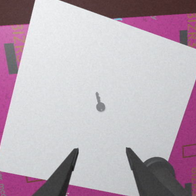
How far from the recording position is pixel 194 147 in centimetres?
46.9

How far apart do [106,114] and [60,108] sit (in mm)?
107

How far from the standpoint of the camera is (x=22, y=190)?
44.3 cm

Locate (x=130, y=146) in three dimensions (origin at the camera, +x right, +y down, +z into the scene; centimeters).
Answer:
(7.9, 11.8, 45.2)

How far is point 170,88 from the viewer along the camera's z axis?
443mm

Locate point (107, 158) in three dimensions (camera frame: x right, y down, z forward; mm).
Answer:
(23, 146, 451)

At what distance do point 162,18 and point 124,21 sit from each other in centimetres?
8.9

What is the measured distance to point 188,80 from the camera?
1.459ft

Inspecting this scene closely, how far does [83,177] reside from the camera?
0.452 m

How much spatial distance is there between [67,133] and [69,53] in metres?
0.179

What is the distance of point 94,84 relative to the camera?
0.426 m

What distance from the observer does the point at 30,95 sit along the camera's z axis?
0.417 meters

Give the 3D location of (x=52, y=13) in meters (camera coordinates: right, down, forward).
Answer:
(-0.095, -0.177, 0.400)

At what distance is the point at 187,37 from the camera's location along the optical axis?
0.433 metres

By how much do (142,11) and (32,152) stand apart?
101.9cm

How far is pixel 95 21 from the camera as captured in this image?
0.410 m
